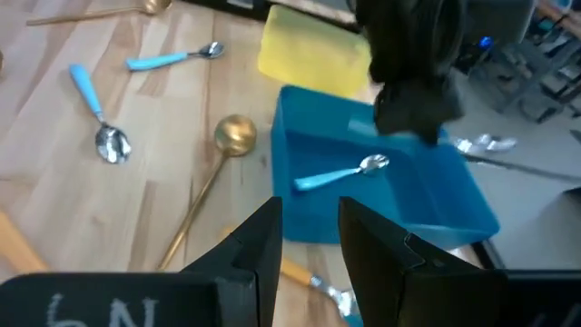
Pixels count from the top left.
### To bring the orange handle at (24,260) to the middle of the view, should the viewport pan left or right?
Left.

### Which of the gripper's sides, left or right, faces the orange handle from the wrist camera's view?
Left.

